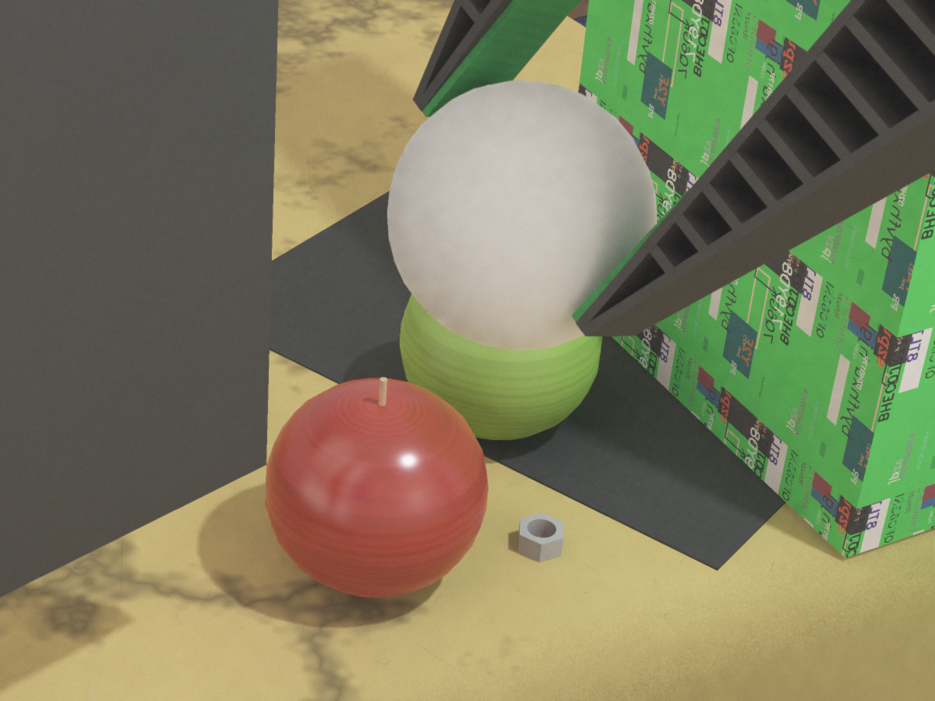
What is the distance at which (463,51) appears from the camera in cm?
40.3

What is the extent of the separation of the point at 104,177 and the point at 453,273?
6.85 inches

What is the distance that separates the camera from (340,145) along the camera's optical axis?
982 mm

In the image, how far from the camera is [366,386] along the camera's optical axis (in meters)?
0.691

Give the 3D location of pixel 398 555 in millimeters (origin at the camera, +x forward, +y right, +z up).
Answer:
(669, -23, -69)

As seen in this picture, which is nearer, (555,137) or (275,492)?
(555,137)

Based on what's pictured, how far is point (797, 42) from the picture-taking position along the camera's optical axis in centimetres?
70.0

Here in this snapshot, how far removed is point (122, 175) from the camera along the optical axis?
0.535 meters

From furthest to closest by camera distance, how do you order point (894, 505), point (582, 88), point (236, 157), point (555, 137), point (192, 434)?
point (582, 88), point (894, 505), point (192, 434), point (236, 157), point (555, 137)

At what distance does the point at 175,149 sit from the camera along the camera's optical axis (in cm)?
54.4

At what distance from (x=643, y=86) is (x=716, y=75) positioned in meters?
0.050

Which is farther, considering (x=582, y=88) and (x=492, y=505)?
(x=582, y=88)

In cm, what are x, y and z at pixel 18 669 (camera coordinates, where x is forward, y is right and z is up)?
(66.4, -14.9, -10.6)

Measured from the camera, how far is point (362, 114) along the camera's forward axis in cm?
101.0

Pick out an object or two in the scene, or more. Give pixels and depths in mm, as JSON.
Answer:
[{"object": "ball", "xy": [516, 211], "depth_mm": 380}]

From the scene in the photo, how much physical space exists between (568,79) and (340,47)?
123 mm

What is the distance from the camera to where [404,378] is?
819mm

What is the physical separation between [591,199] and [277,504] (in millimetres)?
321
